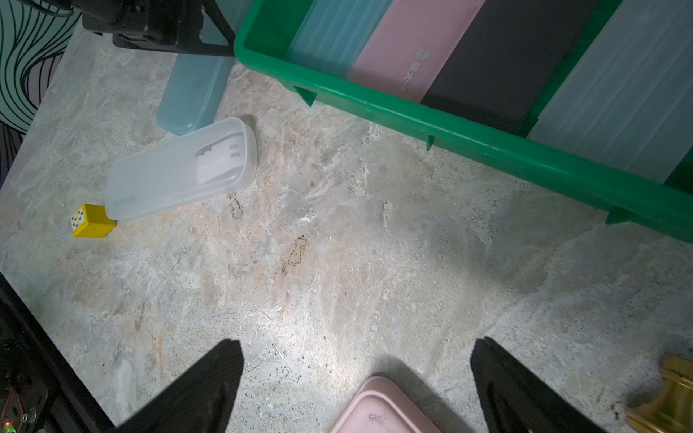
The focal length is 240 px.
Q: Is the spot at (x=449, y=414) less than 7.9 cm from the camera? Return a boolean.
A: False
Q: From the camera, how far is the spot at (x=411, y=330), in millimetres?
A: 191
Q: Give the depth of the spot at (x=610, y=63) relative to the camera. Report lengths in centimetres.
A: 17.5
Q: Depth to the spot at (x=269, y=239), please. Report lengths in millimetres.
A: 243
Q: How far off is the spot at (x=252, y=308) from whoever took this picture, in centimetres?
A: 23.8
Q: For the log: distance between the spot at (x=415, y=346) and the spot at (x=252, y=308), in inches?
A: 6.1
